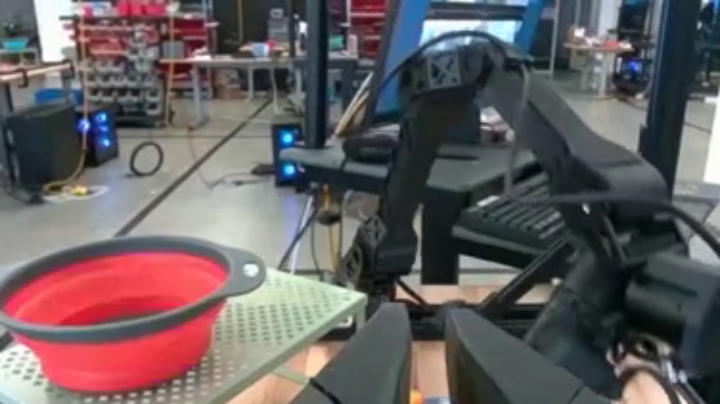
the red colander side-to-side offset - Left 22.0 cm.
